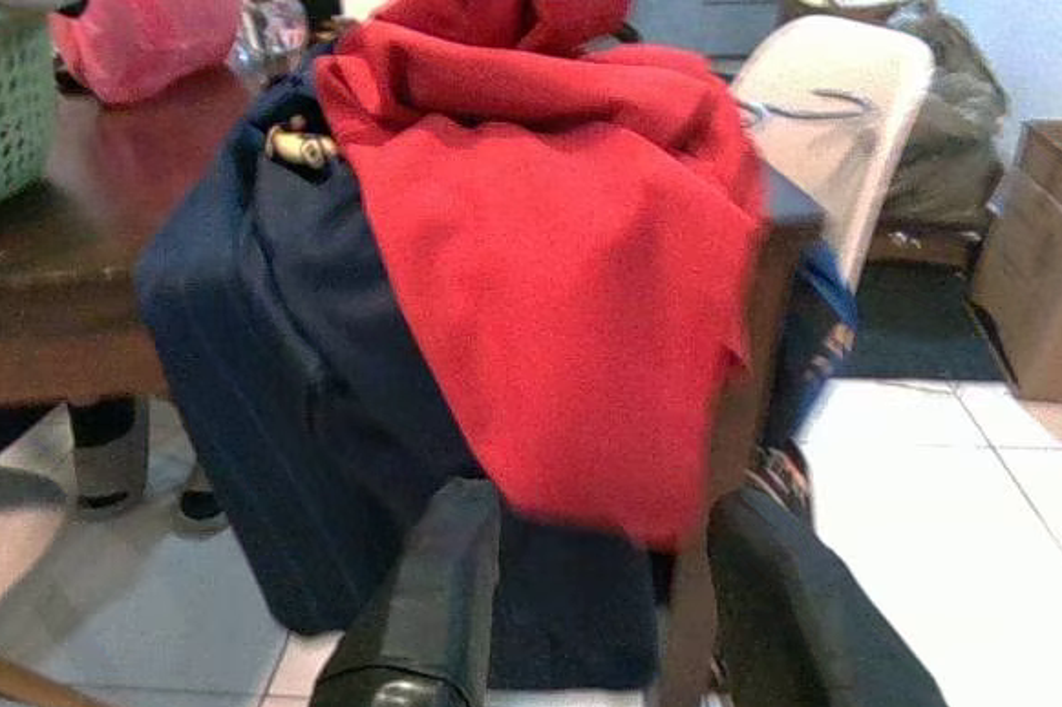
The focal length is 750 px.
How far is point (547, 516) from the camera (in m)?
0.329
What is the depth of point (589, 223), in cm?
30.4
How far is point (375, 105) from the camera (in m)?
0.353
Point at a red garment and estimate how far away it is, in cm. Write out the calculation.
Pixel: (562, 196)
Edges: (407, 323), (761, 183)
Size in the image = √((761 − 407)² + (323 − 183)²) = 381 px
Actual size ≈ 16.7 cm
Distance = focal length × actual size / size in the image = 750 × 16.7 / 381 = 32.9 cm
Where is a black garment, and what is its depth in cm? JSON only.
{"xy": [322, 428], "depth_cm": 35.3}
